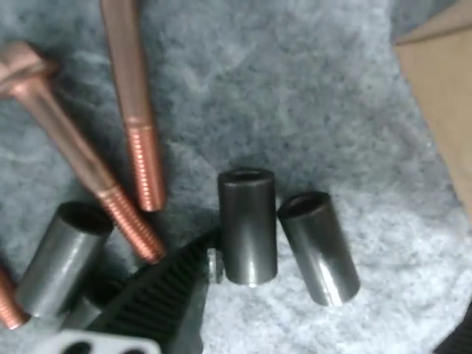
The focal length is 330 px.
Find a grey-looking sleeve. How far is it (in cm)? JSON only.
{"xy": [65, 258], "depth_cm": 9.3}
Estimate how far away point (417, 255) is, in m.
0.108
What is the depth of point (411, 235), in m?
0.105
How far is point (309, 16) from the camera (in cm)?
8.3
